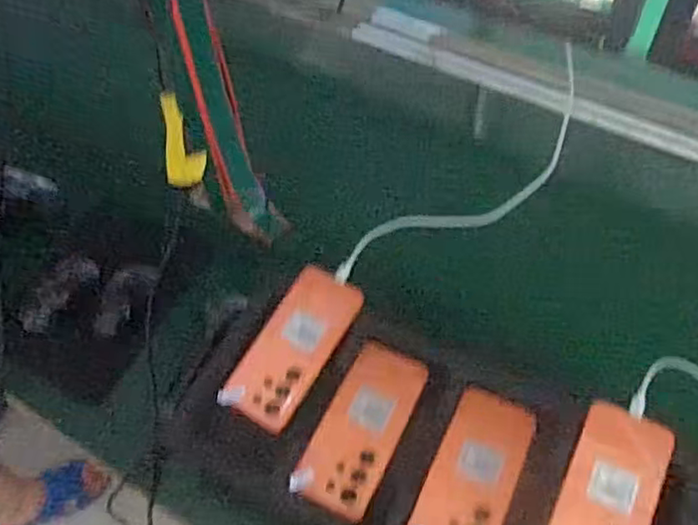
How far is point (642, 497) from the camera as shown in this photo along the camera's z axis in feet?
1.86

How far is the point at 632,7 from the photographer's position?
391 mm

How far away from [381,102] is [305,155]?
169mm

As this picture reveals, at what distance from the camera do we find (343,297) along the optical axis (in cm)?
67.6

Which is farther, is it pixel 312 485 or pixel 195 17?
pixel 195 17

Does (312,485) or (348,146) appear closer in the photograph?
(312,485)

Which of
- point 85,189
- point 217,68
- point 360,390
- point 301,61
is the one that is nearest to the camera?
point 360,390

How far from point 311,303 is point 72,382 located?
346 millimetres

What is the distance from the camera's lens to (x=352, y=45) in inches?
43.67

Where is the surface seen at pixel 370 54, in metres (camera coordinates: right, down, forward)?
(0.037, -0.360, 1.098)

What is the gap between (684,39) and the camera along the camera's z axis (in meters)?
0.39

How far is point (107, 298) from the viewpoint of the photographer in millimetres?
830

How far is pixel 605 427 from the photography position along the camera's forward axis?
59.8 cm

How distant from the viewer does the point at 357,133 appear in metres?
1.03

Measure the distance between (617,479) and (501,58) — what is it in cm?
72.6

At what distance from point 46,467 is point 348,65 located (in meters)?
1.02

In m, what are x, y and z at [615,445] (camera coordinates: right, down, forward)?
(0.249, 0.171, 0.590)

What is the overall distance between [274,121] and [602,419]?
2.167ft

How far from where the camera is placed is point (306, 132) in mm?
1010

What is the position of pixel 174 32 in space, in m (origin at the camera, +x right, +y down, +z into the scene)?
(-0.180, -0.237, 0.652)

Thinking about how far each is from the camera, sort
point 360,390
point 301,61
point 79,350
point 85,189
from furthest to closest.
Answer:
point 301,61 → point 85,189 → point 79,350 → point 360,390

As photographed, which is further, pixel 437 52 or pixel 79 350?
pixel 437 52

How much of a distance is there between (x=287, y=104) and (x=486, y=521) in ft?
2.33
